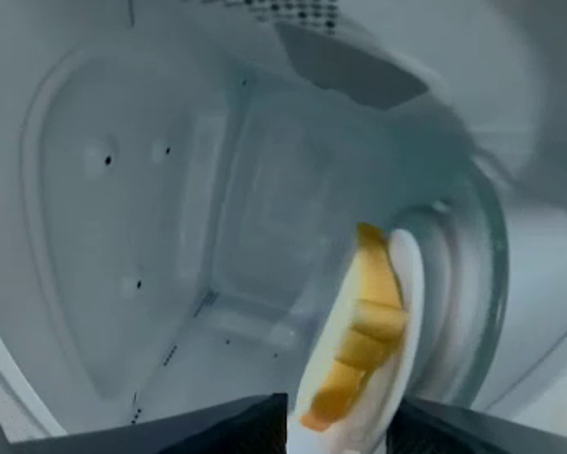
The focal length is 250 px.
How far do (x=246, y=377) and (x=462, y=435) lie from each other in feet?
0.862

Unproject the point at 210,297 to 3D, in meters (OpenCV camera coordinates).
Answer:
(-0.104, 0.095, 0.339)

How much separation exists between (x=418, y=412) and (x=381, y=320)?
0.035 meters

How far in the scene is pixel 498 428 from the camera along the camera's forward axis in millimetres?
38

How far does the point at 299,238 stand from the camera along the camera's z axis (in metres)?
0.305

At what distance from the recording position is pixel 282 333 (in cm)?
32.8

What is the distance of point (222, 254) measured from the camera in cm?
33.3

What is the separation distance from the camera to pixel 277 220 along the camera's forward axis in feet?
0.994

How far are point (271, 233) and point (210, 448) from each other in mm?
266

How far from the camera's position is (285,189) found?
28.9 cm

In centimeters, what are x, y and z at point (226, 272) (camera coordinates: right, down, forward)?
(-7.9, 6.1, 34.1)

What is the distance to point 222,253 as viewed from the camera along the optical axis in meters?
0.331

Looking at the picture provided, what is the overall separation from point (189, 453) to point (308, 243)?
0.266 meters

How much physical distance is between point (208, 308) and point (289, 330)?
115mm

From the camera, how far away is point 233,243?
324mm

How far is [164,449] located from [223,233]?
28.2cm

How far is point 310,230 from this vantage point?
0.298 meters

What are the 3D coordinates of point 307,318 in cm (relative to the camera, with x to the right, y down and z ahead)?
(3.1, 13.0, 33.4)
